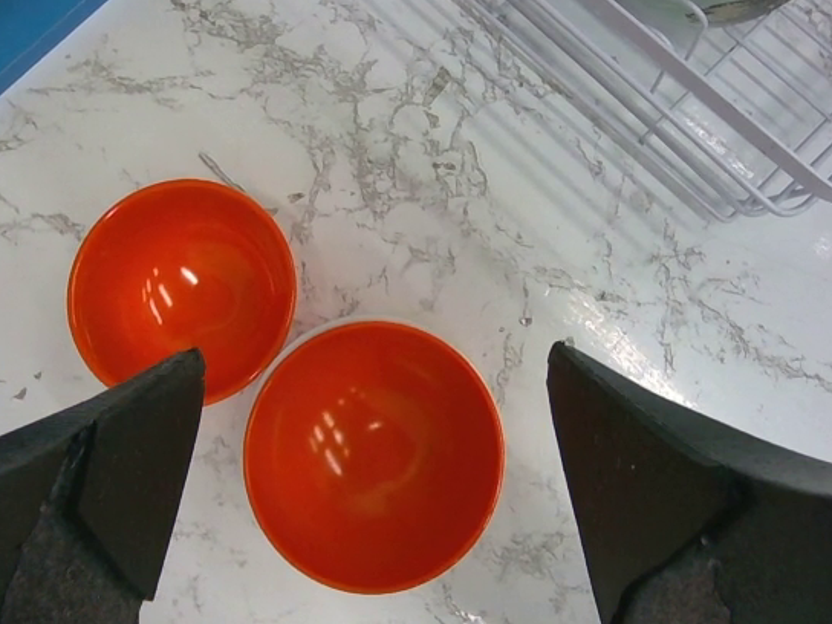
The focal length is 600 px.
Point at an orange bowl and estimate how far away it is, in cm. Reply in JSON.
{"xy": [373, 456], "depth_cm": 28.6}
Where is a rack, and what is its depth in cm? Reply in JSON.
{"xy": [774, 112], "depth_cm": 34.0}
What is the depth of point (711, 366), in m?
0.319
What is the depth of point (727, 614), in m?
0.073
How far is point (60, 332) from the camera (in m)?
0.344
